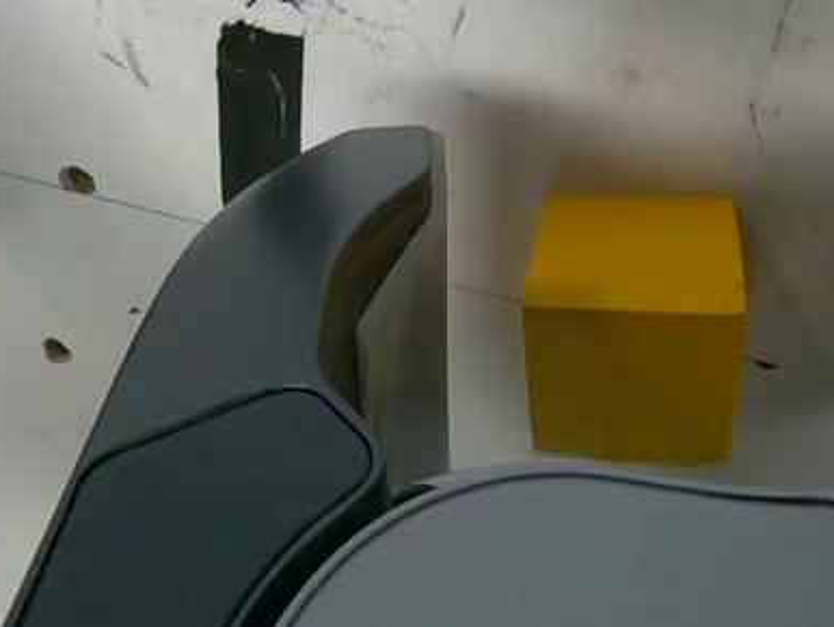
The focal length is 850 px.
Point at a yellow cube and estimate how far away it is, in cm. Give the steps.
Location: (634, 323)
Opposite edges: (522, 325), (745, 332)
Size in the image = sqrt((745 - 522)**2 + (332 - 325)**2) = 223 px
Physical size ~ 3.9 cm
Depth = focal length * physical size / size in the image = 850 * 3.9 / 223 = 14.9 cm
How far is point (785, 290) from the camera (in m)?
0.187
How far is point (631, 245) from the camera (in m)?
0.165
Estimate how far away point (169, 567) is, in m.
0.064
